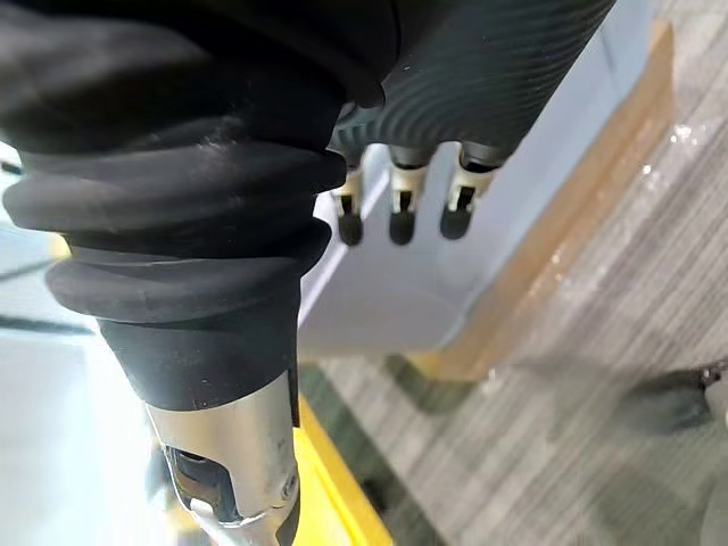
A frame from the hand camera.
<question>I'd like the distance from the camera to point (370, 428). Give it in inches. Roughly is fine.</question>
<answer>I'd estimate 29 inches.</answer>
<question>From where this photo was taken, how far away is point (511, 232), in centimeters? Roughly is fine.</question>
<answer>Its depth is about 41 centimeters.</answer>
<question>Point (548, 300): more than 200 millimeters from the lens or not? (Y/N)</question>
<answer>Y</answer>
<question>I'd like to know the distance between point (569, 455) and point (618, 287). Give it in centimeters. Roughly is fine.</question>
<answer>My estimate is 26 centimeters.</answer>
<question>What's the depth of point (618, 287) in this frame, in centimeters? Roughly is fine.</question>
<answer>50 centimeters or so.</answer>
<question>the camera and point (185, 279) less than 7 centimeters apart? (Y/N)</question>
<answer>Y</answer>
